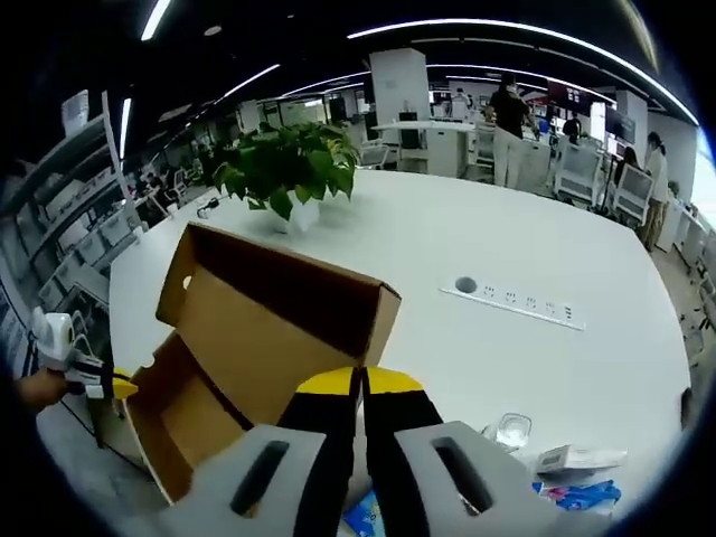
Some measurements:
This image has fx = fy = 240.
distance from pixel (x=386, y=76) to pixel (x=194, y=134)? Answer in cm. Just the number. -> 497.2
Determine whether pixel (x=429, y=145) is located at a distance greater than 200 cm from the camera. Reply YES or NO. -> YES
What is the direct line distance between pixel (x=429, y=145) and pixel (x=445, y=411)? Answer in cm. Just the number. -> 301.2
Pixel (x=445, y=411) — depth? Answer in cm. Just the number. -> 23.0
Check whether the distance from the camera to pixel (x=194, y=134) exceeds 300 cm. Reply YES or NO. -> YES
